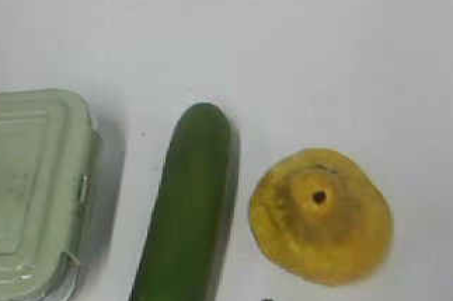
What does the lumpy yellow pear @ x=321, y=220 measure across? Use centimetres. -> That'd be about 6.6 centimetres.
